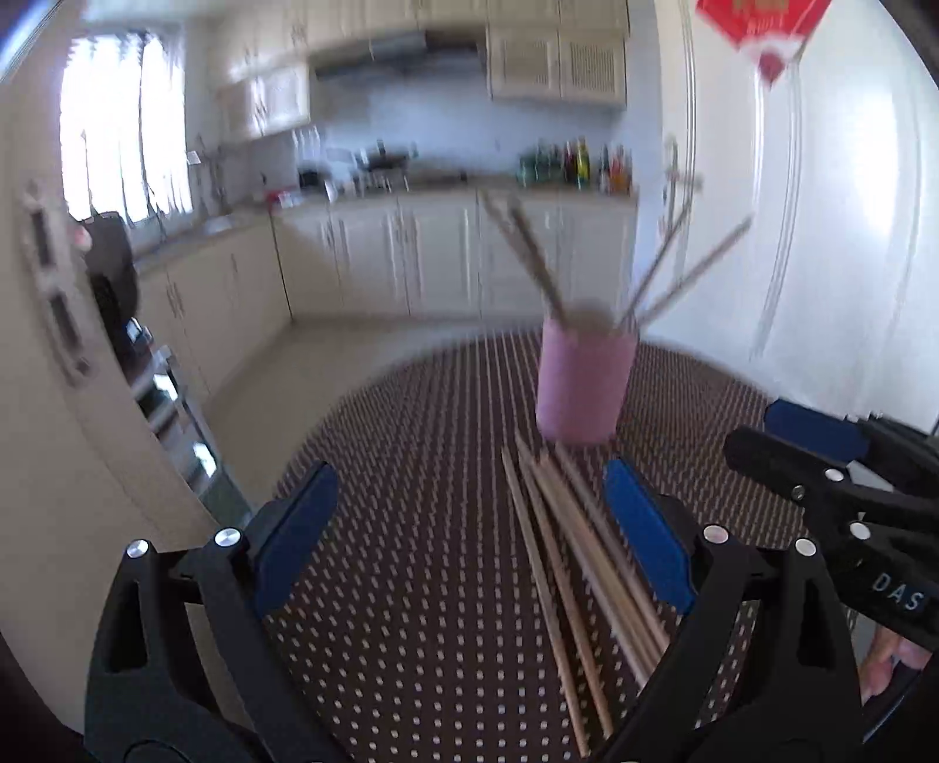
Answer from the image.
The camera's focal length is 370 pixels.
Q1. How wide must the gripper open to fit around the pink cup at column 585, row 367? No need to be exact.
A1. Something like 8 cm.

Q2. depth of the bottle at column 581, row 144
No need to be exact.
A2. Looks like 161 cm.

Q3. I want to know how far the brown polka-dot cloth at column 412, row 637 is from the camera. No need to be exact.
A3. Roughly 17 cm from the viewpoint.

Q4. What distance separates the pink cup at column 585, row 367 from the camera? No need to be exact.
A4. 27 cm or so.

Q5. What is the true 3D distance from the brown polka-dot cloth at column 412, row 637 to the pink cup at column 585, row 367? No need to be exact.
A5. Approximately 22 cm.

